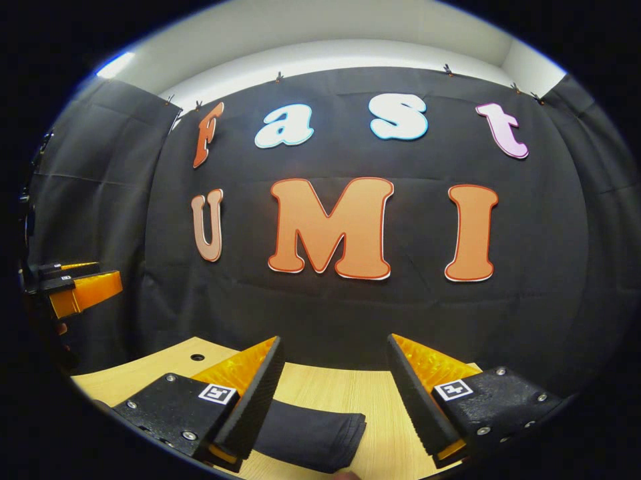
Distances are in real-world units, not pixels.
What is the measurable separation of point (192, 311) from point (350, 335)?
2.333ft

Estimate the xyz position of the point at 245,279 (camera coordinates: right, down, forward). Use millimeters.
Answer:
(-257, 152, 689)

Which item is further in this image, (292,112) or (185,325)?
(185,325)

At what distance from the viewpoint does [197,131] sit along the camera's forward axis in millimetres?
814

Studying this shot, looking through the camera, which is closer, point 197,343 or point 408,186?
point 408,186

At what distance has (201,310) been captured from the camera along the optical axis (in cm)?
77.2

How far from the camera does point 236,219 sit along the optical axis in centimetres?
70.6

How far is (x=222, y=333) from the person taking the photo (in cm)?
72.8

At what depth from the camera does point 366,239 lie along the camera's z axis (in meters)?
0.571

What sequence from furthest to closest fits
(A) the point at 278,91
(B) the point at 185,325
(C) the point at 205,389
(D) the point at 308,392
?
(B) the point at 185,325
(A) the point at 278,91
(D) the point at 308,392
(C) the point at 205,389

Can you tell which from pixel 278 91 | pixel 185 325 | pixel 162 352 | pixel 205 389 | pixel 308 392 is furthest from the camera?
pixel 185 325

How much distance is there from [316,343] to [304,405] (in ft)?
0.796

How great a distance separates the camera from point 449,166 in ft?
1.691

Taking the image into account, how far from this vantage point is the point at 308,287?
0.620 meters

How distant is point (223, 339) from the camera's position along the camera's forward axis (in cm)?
72.7

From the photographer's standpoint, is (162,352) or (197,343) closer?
(162,352)

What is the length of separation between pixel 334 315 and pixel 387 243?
0.286m

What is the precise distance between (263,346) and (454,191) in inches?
24.33

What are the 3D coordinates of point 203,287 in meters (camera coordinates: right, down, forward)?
(-0.478, 0.217, 0.764)

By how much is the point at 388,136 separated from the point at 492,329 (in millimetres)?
772

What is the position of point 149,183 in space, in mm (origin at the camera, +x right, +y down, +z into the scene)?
(-789, -301, 719)

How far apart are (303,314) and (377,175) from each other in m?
0.522

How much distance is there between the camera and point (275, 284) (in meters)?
0.653
